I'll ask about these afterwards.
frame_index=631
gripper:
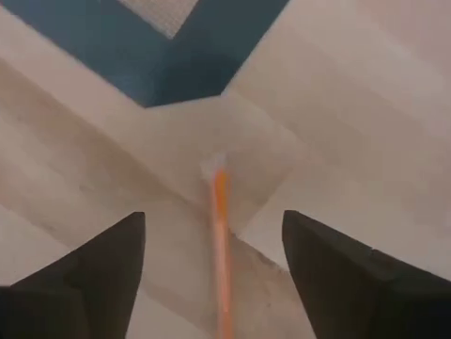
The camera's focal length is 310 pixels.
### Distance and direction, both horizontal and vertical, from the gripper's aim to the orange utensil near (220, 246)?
0.1 inches to the right and 0.9 inches down.

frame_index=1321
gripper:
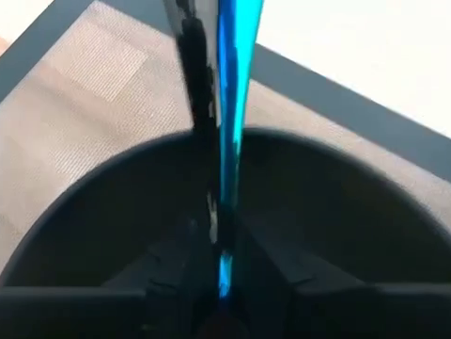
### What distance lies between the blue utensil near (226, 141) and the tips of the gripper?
Estimated at 1.2 inches.

